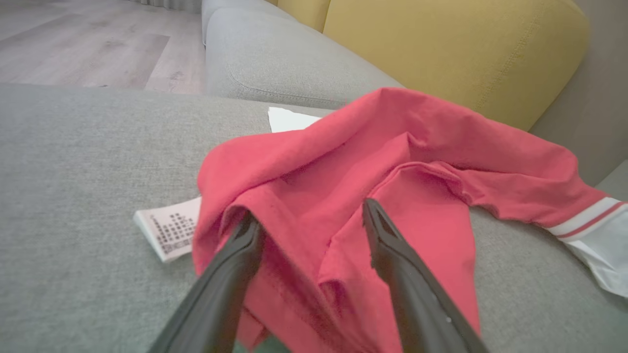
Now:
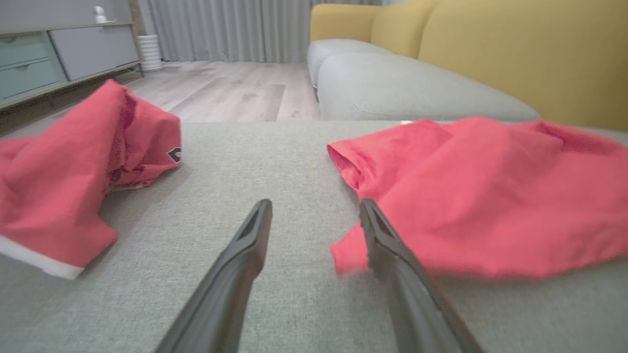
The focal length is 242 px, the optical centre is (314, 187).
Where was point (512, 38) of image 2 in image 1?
[411, 25]
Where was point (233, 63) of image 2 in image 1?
[101, 0]
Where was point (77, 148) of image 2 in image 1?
out of view
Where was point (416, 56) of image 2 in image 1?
[321, 29]
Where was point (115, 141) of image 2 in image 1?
out of view
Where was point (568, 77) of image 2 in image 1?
[456, 74]
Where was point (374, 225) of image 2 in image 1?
on the gripper
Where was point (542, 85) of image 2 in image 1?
[432, 79]
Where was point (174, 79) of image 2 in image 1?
[3, 9]
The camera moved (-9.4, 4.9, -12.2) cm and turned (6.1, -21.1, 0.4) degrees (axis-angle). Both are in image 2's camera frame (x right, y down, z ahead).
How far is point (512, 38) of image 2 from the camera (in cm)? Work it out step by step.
In image 1: (411, 25)
Lens distortion: too large to triangulate
Estimated depth: about 78.7 cm
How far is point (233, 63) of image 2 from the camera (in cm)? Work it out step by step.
In image 1: (101, 0)
Lens distortion: too large to triangulate
Estimated depth: about 316.7 cm
